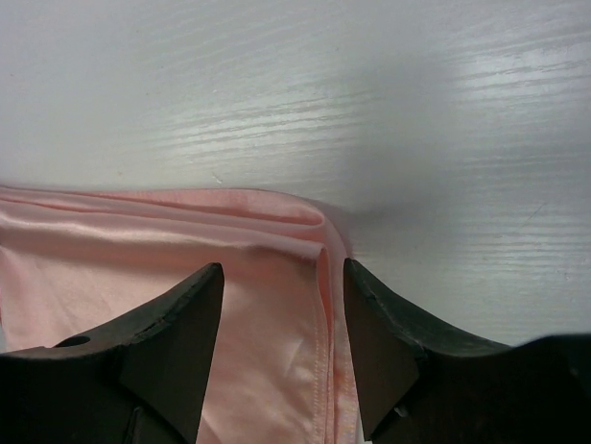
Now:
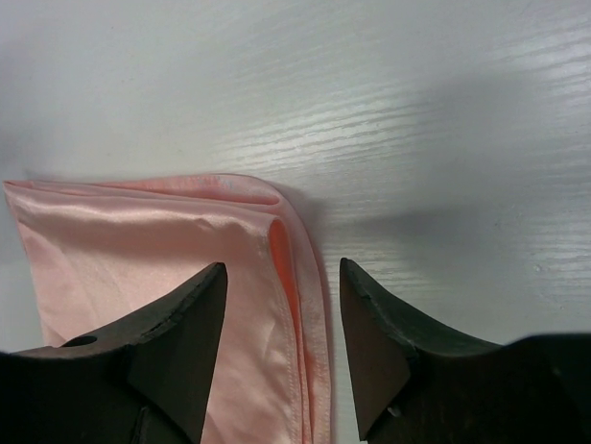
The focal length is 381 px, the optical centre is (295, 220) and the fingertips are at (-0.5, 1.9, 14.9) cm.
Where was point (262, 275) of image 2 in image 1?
[293, 294]
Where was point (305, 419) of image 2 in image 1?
[328, 433]
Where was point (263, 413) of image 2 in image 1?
[278, 429]
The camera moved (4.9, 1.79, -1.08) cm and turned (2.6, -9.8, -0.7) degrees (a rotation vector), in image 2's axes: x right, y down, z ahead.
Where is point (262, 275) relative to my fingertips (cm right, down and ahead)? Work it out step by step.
Same point in image 1: (293, 294)
Lens distortion: small
Corrected for the turn = (293, 294) rotated by (-2.6, 9.8, 0.7) degrees = (358, 314)
Shift in x = 358 − 262 = 96 px
Pixels from centre = 358 − 295 = 63 px
Depth = (focal length × move right − pixels from centre × move ahead) / shift = (381 × 4.9 − 63 × (-1.08)) / 96 = (1866.9 − (-68.04)) / 96 = 1934.94 / 96 = 20.2 cm
Right of the camera = (x − centre x) × depth / focal length = (262 − 295) × 20.2 / 381 = -1.7 cm
Down from the camera = (y − centre y) × depth / focal length = (275 − 220) × 20.2 / 381 = 2.9 cm
Offset = (right, down, depth) − fingertips = (-1.7, 2.9, 20.2) − (-0.5, 1.9, 14.9) = (-1.2, 1.0, 5.3) cm
Between the fingers? no
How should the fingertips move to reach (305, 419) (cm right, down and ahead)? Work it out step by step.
Same point in image 1: (328, 433)
Lens distortion: small
Corrected for the turn = (328, 433) rotated by (-2.6, 9.8, 0.7) degrees = (394, 464)
Shift in x = 394 − 305 = 89 px
Pixels from centre = 394 − 295 = 99 px
Depth = (focal length × move right − pixels from centre × move ahead) / shift = (381 × 4.9 − 99 × (-1.08)) / 89 = (1866.9 − (-106.92)) / 89 = 1973.82 / 89 = 22.2 cm
Right of the camera = (x − centre x) × depth / focal length = (305 − 295) × 22.2 / 381 = 0.6 cm
Down from the camera = (y − centre y) × depth / focal length = (419 − 220) × 22.2 / 381 = 11.6 cm
Offset = (right, down, depth) − fingertips = (0.6, 11.6, 22.2) − (-0.5, 1.9, 14.9) = (1.1, 9.7, 7.3) cm
Between the fingers? no
